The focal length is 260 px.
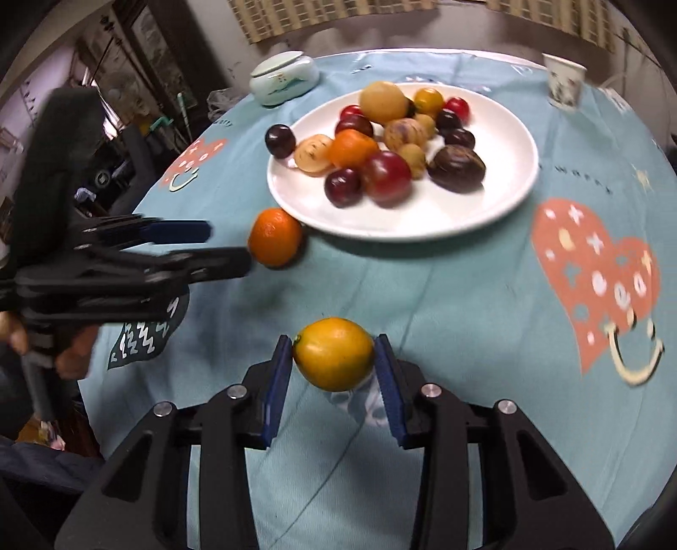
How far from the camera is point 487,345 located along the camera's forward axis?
0.436 ft

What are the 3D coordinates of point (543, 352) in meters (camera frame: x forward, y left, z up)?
(0.117, -0.128, -0.046)

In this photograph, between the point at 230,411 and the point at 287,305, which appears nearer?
the point at 230,411

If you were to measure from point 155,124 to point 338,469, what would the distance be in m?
1.917

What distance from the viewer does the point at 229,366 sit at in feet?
0.577

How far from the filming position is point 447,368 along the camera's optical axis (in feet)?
0.444

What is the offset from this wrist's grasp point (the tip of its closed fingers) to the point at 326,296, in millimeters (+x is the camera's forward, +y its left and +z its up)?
(52, 8, 23)

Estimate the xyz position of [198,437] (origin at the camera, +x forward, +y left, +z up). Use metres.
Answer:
(0.060, 0.042, -0.049)

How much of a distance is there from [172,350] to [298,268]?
14.3cm

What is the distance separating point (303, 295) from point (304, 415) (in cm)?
8.4

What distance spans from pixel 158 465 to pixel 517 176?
0.255 metres

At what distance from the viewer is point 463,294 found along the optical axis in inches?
5.98

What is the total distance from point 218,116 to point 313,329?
4.385 feet

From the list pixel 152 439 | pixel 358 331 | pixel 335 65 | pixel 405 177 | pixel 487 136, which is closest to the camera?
pixel 152 439

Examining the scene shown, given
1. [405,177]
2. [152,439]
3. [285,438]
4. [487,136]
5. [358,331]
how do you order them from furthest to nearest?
[487,136], [405,177], [285,438], [358,331], [152,439]

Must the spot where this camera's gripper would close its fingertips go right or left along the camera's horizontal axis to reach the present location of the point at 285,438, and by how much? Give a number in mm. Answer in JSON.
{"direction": "left", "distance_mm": 33}

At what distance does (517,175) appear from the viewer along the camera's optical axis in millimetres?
158

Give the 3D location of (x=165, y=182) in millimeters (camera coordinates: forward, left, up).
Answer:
(378, 309, 171)

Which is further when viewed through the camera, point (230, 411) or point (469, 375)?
point (469, 375)

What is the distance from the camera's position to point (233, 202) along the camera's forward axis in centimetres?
27.2

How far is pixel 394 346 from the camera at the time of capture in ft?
0.497

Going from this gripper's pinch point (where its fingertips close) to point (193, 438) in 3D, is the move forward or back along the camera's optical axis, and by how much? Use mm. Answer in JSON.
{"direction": "back", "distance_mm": 69}

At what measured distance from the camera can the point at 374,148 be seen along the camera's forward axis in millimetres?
195

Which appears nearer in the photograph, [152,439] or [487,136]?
[152,439]

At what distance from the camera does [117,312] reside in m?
0.080

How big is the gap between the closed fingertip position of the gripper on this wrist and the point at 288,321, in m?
0.062

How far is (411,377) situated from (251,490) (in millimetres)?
141
